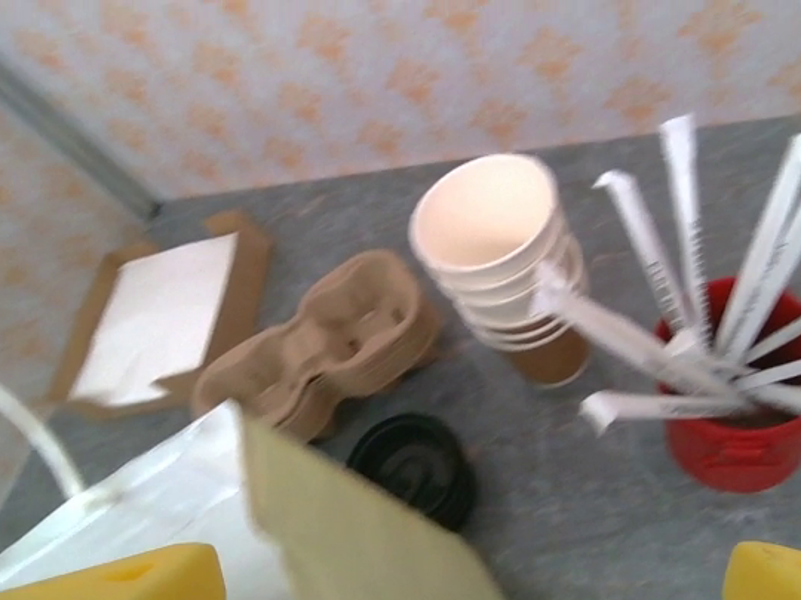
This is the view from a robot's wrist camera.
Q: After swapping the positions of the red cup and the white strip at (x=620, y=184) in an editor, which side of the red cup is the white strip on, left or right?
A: Right
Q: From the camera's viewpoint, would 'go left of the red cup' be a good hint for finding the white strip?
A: Yes
